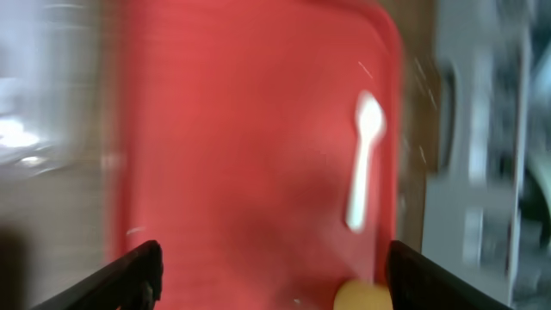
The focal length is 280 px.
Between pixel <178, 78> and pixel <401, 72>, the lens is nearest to pixel <178, 78>.
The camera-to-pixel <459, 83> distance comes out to 35.1 centimeters.
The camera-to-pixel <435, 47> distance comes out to 38.0 centimeters.
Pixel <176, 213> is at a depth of 25.4 centimeters.
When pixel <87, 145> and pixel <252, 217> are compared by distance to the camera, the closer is pixel <87, 145>.
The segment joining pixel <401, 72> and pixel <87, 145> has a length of 35.5 centimeters.
